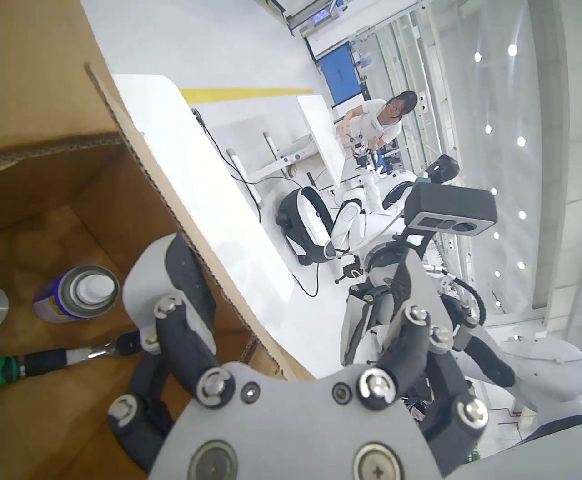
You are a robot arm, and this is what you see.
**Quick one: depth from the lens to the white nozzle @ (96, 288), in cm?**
15.9 centimetres

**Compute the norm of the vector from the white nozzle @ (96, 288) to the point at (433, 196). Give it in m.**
0.279 metres

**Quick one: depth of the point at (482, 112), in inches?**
210.2 inches

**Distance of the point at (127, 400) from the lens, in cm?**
6.3 centimetres

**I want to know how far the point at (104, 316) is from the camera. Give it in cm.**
23.7 centimetres

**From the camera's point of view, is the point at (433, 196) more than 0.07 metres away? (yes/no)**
yes

